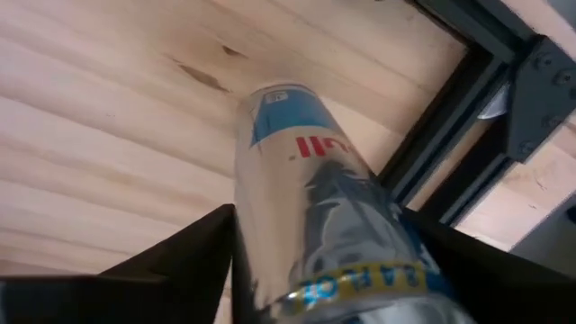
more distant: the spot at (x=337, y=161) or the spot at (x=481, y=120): The spot at (x=481, y=120).
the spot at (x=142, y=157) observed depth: 0.18 m.
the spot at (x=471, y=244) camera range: 0.07 m.
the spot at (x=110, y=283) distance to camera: 0.04 m.
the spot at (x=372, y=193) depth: 0.08 m.
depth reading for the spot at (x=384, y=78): 0.18 m.
